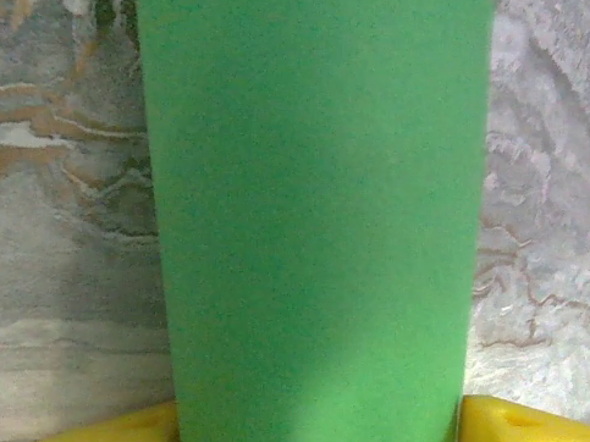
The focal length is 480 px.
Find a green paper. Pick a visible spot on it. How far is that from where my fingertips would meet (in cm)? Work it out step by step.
Where the fingertips would meet: pixel (329, 423), depth ≈ 9.3 cm
Green paper: pixel (318, 77), depth ≈ 5.9 cm
Forward = object depth - fingertip depth = 5.9 - 9.3 = -3.4 cm
Right of the fingertips ≈ -0.2 cm
Down from the fingertips ≈ -5.5 cm
Distance = sqrt(forward^2 + right^2 + down^2) = sqrt((-3.4)^2 + (-0.2)^2 + (-5.5)^2) = 6.5 cm
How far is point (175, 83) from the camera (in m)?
0.061
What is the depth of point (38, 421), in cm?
7.6
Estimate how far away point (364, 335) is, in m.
0.069
